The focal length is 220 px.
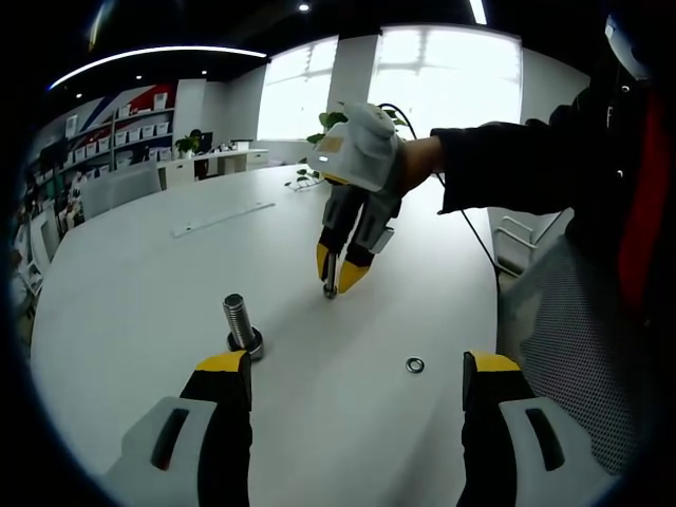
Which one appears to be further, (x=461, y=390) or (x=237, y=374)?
(x=461, y=390)

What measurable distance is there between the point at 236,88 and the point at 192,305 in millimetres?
5969

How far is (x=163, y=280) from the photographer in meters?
0.246

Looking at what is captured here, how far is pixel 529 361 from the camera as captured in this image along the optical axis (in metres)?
0.172

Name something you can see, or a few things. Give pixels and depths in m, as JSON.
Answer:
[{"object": "bolt", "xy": [240, 320], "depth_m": 0.160}]

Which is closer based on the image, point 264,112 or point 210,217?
point 210,217

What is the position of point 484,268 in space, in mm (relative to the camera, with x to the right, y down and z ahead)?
(275, 22, 409)

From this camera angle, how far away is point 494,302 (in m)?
0.308

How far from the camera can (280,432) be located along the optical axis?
126 millimetres

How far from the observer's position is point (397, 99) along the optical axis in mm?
2247

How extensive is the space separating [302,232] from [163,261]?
283mm

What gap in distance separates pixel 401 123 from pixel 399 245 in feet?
1.963

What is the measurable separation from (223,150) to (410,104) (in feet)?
9.640

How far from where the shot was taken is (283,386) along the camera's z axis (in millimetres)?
165

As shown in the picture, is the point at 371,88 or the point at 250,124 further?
the point at 250,124

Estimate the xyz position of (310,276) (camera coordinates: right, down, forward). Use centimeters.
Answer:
(-6.1, 2.6, 31.5)

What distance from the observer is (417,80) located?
6.594 feet

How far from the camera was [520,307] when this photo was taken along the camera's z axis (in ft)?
0.825
